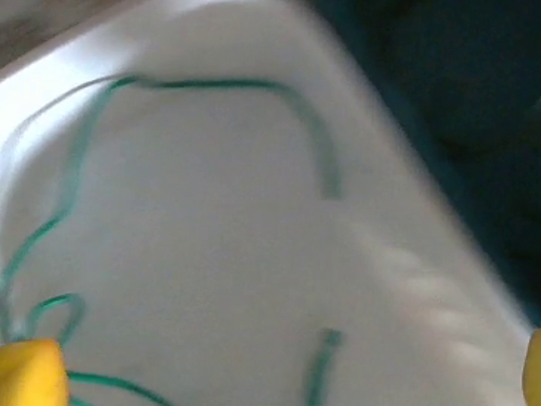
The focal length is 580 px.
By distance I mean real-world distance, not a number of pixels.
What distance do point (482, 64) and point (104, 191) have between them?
0.183 m

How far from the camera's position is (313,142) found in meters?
0.258

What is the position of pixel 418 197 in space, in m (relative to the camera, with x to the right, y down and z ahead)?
(0.050, -0.002, 0.196)

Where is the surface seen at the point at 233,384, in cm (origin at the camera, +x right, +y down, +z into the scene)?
(-1.5, 7.5, 24.8)

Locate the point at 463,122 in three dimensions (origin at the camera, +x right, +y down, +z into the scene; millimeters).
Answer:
(88, -37, 258)

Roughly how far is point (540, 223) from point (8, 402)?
0.230 meters

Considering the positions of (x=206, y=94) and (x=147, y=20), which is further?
(x=206, y=94)

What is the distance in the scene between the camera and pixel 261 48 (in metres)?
0.261

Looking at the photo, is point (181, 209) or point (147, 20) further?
point (181, 209)

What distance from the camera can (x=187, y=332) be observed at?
0.826ft

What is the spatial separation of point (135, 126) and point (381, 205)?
0.383 ft

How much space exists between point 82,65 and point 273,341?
0.137 m

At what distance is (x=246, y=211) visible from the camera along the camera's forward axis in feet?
0.843

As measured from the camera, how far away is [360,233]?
9.97 inches

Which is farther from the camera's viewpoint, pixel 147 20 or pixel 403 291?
pixel 403 291

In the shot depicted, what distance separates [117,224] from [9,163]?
52mm

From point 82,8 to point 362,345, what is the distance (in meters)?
0.205

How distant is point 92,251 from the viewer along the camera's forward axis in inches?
10.13

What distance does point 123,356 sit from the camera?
251 mm

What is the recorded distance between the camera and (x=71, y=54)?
213 mm

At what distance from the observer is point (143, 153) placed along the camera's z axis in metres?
0.262
